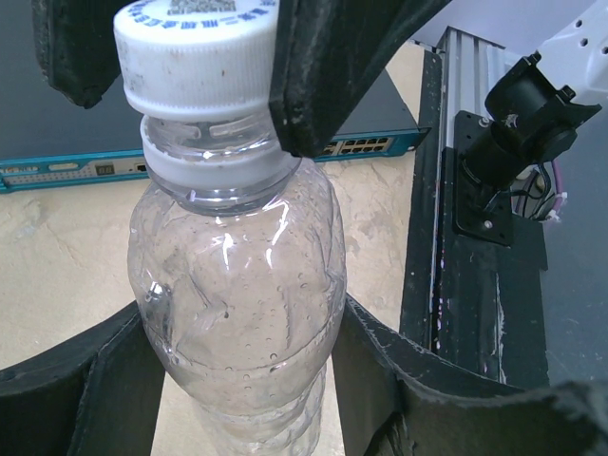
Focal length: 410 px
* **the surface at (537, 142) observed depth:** 42 centimetres
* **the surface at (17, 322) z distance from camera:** 31 centimetres
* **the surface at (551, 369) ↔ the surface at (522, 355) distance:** 3 centimetres
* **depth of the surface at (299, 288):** 9 centimetres
